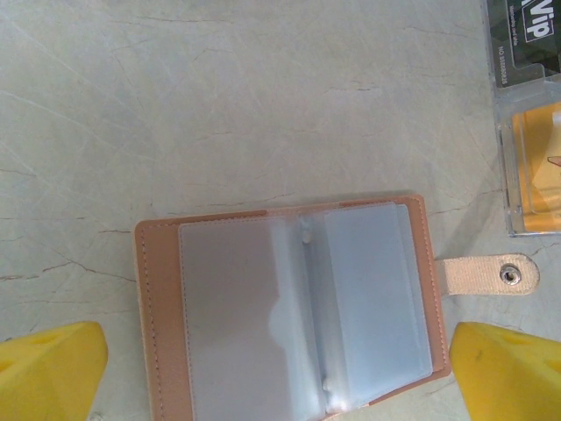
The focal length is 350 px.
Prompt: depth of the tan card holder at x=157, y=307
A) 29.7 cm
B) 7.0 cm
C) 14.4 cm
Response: C

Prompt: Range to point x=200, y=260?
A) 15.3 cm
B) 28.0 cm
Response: A

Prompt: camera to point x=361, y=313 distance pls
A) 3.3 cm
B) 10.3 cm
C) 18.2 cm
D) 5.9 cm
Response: C

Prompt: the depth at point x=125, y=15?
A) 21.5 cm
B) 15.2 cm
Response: B

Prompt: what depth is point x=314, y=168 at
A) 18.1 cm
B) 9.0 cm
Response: A

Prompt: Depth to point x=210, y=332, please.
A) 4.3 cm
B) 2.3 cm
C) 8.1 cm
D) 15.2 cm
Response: D

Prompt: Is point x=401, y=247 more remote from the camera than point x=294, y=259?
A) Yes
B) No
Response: A

